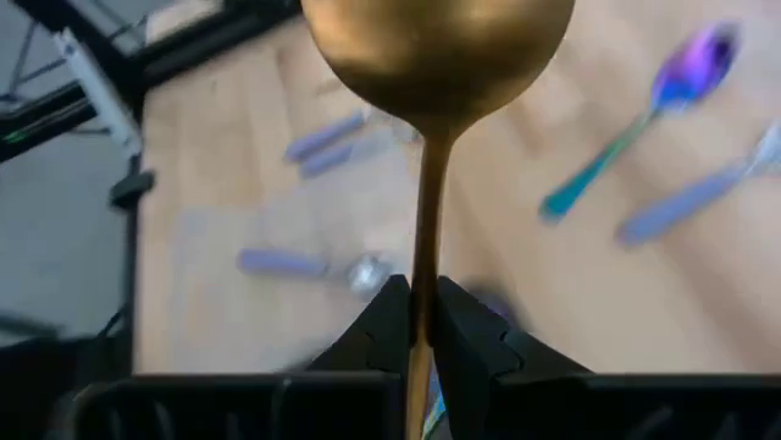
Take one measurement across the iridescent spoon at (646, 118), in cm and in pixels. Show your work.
Actual size ≈ 20.7 cm
Edges: (546, 219), (736, 29)
Size in the image = √((736 − 546)² + (219 − 29)²) = 269 px
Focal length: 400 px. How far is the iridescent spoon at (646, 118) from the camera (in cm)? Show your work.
Depth = focal length × actual size / size in the image = 400 × 20.7 / 269 = 30.8 cm
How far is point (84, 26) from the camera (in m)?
0.461
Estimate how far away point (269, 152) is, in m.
0.430
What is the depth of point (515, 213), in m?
0.323
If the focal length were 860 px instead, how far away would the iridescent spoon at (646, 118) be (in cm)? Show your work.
Depth = focal length × actual size / size in the image = 860 × 20.7 / 269 = 66.2 cm
